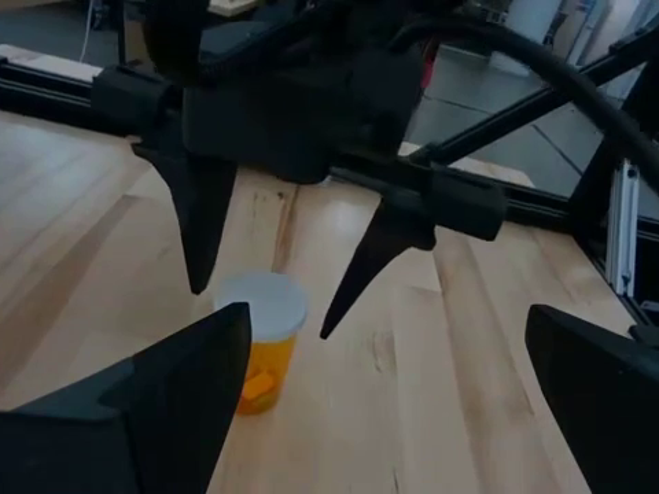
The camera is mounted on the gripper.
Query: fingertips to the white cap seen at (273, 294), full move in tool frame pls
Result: left 0.052 metres, down 0.040 metres, forward 0.103 metres
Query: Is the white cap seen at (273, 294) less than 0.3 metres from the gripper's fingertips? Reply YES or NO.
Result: YES
